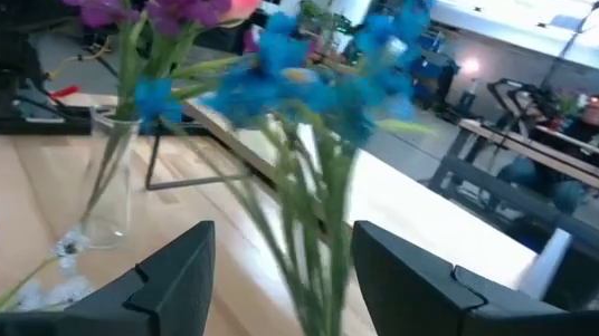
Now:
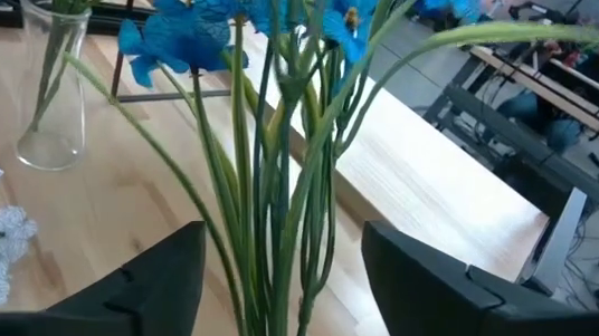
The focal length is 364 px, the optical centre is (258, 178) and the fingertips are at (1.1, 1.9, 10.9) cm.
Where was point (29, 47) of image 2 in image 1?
[93, 146]
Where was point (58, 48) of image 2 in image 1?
[114, 147]
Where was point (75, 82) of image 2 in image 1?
[124, 172]
